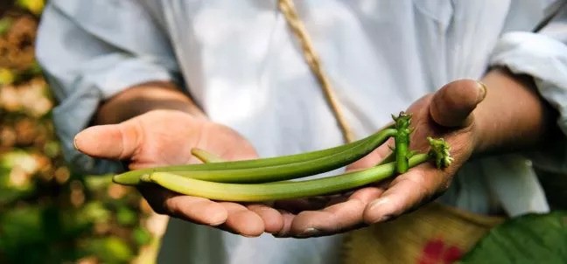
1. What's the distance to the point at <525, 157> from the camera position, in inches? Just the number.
32.1
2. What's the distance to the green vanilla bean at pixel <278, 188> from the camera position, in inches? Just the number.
28.3
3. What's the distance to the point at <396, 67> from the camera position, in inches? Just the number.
32.1
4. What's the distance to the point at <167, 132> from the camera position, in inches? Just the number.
31.4
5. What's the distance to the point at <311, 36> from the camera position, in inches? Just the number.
32.3
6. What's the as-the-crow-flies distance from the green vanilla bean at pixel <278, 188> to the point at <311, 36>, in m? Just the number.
0.147
